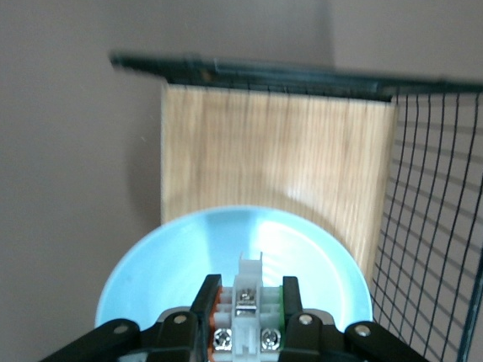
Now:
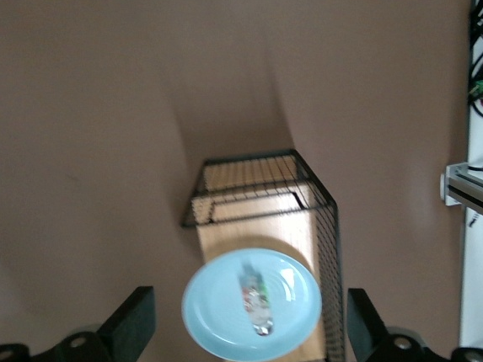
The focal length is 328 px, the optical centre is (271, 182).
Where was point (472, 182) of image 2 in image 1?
out of view
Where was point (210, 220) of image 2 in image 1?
[194, 82]
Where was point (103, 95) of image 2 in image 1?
out of view
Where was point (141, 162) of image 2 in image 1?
[93, 62]
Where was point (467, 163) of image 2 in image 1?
out of view
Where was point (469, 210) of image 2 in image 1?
out of view
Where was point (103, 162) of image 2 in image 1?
[29, 48]
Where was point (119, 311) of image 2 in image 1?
on the gripper
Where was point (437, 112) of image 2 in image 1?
out of view
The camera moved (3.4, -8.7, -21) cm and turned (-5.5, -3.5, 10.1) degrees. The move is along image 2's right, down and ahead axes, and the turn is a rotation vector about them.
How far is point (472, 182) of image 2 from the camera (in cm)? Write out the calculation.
Match in image 1: out of view, so can't triangulate
Depth ≈ 56.3 cm
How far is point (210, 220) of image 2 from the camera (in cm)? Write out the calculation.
Match in image 1: (194, 82)
Lens distortion: small
Without the rotation = (194, 82) rotated by (5.5, 3.5, -10.1) degrees = (193, 62)
Shift in y = 62 - 220 = -158 px
Pixels from centre = 62 - 182 = -120 px
Depth = (focal length * move down - pixels from centre * move ahead) / shift = (328 * (-8.7) - (-120) * (-21)) / (-158) = (-2853.6 - 2520) / (-158) = -5373.6 / (-158) = 34.0 cm
